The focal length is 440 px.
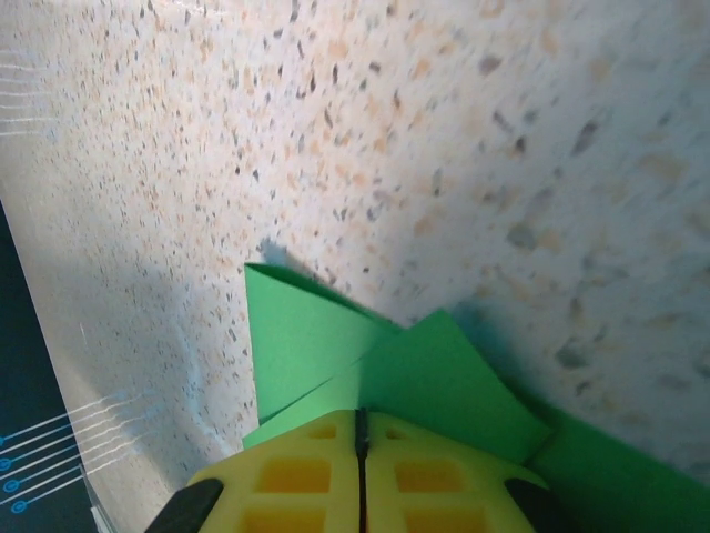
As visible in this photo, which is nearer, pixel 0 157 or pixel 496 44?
pixel 496 44

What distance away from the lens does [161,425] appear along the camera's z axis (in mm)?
232

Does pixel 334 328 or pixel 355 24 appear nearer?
pixel 355 24

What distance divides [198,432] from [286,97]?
0.510ft

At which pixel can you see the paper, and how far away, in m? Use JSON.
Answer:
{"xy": [411, 372], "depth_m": 0.079}

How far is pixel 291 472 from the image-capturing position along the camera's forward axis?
7.1 cm

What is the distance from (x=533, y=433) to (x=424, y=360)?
2.1cm

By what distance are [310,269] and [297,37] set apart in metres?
0.046

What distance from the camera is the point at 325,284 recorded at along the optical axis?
9.3 cm

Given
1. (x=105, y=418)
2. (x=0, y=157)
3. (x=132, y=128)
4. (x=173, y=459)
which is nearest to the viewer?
(x=132, y=128)

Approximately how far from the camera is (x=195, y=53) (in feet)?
0.357

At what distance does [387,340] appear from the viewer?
82mm

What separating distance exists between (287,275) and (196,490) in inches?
2.02

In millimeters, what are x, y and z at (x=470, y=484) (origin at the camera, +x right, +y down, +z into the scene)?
(16, 31, 62)

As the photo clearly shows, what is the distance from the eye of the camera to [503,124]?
57 mm

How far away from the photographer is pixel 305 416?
0.111 meters

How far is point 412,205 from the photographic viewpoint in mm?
71

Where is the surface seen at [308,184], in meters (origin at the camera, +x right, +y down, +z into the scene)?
(-0.010, -0.018, 0.089)
